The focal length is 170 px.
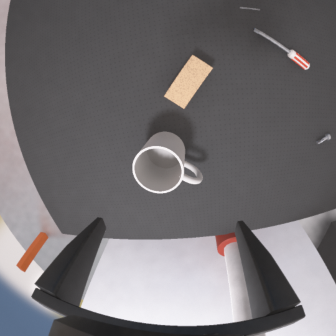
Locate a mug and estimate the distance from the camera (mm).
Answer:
[163,164], 320 mm

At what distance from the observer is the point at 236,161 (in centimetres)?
30.4

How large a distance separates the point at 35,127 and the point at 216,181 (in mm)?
448

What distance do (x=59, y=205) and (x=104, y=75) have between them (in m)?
0.380

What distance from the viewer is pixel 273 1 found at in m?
0.153

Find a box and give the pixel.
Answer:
[188, 82]

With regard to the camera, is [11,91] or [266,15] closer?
[266,15]

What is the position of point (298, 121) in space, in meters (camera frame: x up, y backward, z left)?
(0.094, -0.250, -0.254)

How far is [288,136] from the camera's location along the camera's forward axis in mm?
266

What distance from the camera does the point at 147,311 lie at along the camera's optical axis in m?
0.433

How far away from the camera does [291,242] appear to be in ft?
1.772

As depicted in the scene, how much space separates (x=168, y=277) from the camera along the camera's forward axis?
56.1 cm

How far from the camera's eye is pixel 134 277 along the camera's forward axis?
0.576 meters

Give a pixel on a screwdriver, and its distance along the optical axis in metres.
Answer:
(290, 53), 0.187 metres

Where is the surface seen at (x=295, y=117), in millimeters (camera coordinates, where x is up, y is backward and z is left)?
(99, -248, -244)

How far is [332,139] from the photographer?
248 mm

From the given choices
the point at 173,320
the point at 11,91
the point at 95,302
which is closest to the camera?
the point at 11,91

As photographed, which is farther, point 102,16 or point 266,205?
point 266,205

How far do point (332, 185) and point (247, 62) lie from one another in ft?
1.303

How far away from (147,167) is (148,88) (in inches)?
5.49

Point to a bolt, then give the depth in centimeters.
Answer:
[323,139], 24.3 centimeters
